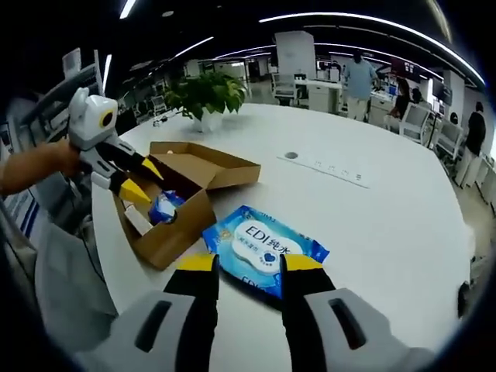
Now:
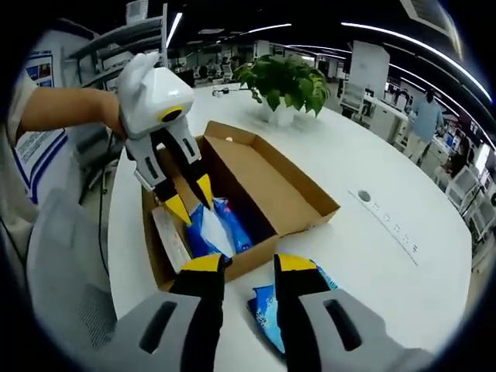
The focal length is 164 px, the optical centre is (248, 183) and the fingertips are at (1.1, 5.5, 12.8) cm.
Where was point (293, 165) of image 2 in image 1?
[221, 153]
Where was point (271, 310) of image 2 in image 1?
[220, 247]
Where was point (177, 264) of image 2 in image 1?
[143, 232]
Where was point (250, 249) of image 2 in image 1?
[186, 201]
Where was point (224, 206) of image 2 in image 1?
[173, 195]
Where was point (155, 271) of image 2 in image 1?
[131, 244]
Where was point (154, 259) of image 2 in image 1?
[129, 236]
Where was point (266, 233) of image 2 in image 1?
[196, 190]
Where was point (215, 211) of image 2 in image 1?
[167, 199]
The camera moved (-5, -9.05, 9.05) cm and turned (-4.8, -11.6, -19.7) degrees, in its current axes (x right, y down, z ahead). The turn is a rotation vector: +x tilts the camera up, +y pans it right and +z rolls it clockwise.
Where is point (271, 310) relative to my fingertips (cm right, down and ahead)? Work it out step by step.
Same point in image 1: (220, 247)
Lens distortion: too large to triangulate
Estimated depth ≈ 15.4 cm
Right of the camera ≈ 2.8 cm
Down from the camera ≈ 15.6 cm
Offset = (right, down, depth) - fingertips = (2.8, 15.6, 15.4) - (1.1, 5.5, 12.8) = (1.7, 10.1, 2.6) cm
If I closed now, would that point be between the fingertips? no
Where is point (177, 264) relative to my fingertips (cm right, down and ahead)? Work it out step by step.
Same point in image 1: (143, 232)
Lens distortion: too large to triangulate
Estimated depth ≈ 17.2 cm
Right of the camera ≈ -9.0 cm
Down from the camera ≈ 10.2 cm
Offset = (right, down, depth) - fingertips = (-9.0, 10.2, 17.2) - (1.1, 5.5, 12.8) = (-10.1, 4.7, 4.4) cm
If I closed now, would that point be between the fingertips? no
